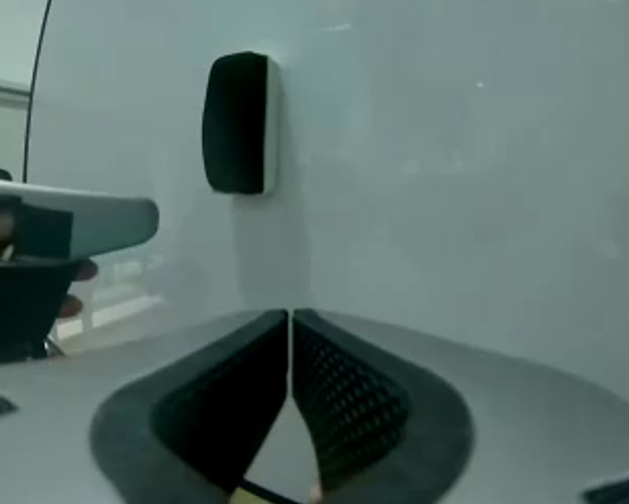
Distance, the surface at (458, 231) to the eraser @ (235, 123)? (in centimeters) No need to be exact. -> roughly 17 centimeters
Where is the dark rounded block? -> It is on the glossy, pale upright surface.
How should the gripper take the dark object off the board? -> Open the jaws, close them gently on its sides, and pull it straight away from the surface.
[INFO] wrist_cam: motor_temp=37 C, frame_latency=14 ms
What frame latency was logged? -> 14 ms
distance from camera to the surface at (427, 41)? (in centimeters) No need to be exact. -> Roughly 17 centimeters.
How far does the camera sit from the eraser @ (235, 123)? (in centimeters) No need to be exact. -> Its depth is about 20 centimeters.
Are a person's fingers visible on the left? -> Yes, some fingertips are visible at the left.
